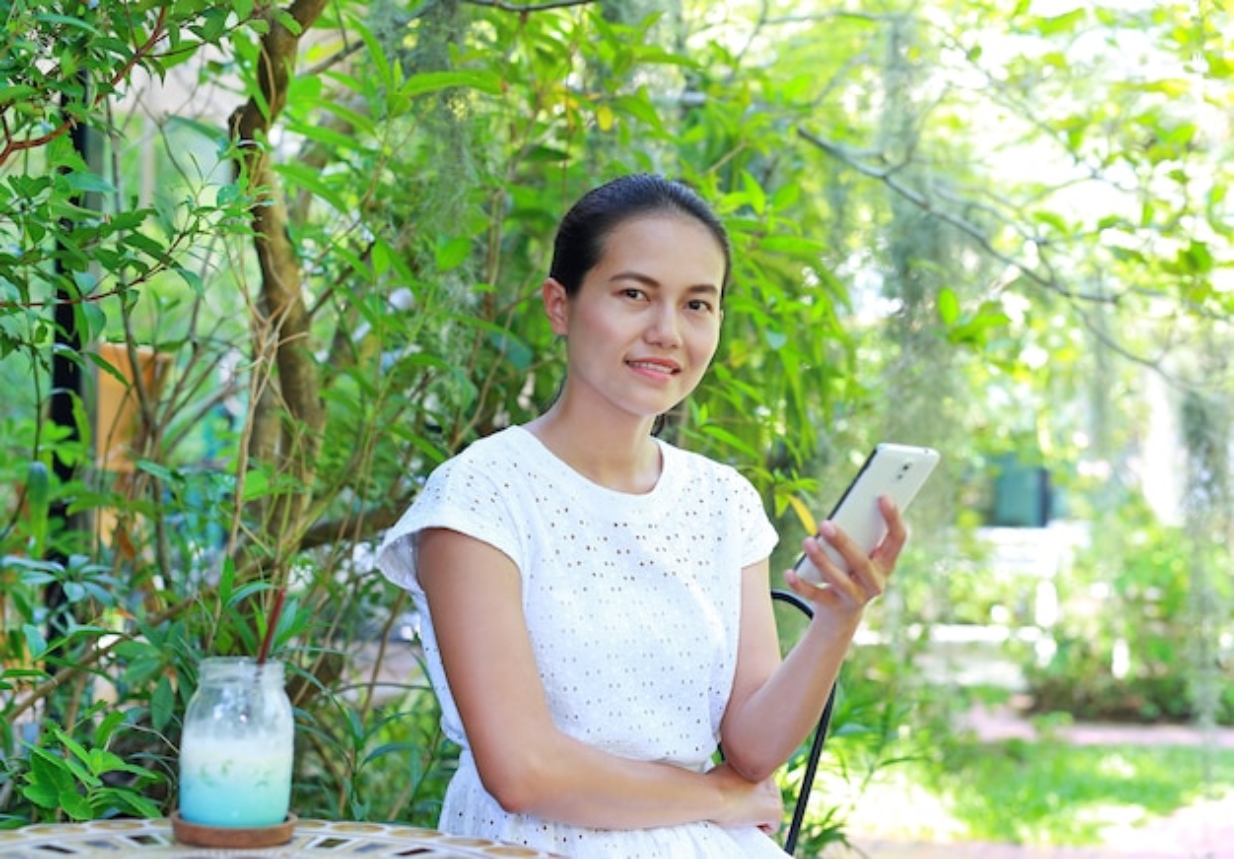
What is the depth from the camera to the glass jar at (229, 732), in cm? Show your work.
Edge pixels: (240, 656), (233, 828)
Real span across the line of sight ~ 13.2 cm
Span in the image = sqrt((240 - 233)**2 + (828 - 656)**2) = 172 px
Focal length ~ 1590 px
Depth = focal length * real span / span in the image = 1590 * 13.2 / 172 = 122.0 cm
